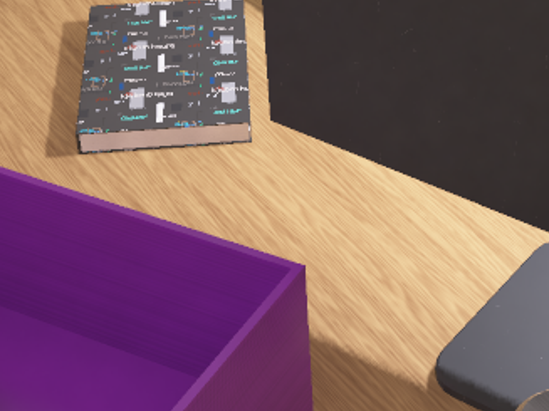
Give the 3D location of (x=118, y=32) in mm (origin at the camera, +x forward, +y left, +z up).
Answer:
(1236, 128, 143)

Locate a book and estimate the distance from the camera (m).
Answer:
(165, 76), 1.181 m

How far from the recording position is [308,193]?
108.2 cm

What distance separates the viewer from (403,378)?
927mm

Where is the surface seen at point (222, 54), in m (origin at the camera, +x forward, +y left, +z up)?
(1.202, 0.042, 0.122)

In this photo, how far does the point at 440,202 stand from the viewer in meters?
1.065

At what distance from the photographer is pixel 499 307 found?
3.142 ft

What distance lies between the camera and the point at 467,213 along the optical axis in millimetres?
1052

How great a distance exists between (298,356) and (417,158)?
0.159 metres

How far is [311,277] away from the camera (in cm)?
100.8

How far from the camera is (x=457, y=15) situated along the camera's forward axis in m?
0.852

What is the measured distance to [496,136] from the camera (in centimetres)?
88.3
